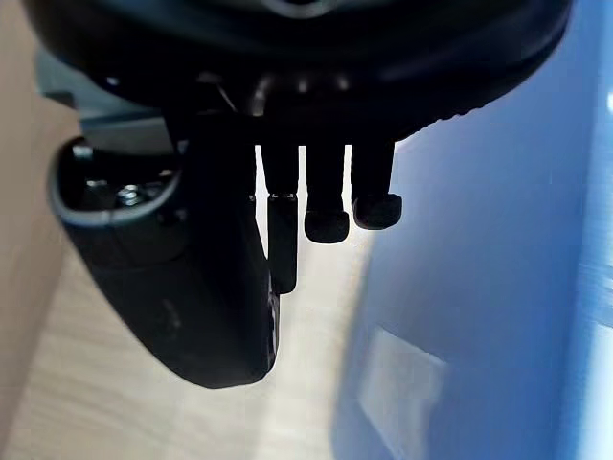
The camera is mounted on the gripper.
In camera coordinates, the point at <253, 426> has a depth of 10 inches.
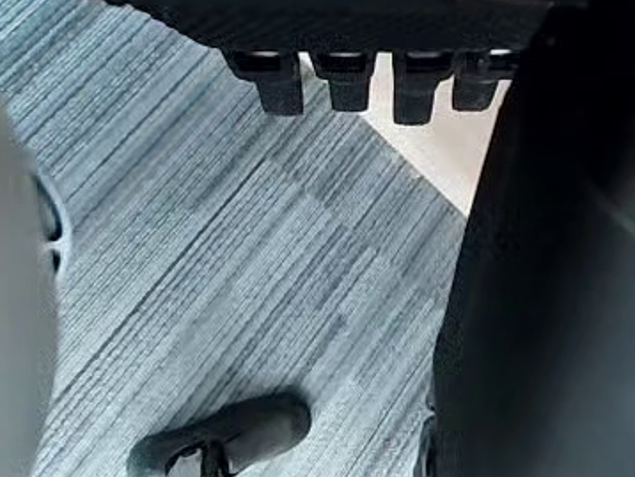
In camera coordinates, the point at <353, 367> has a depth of 25 inches.
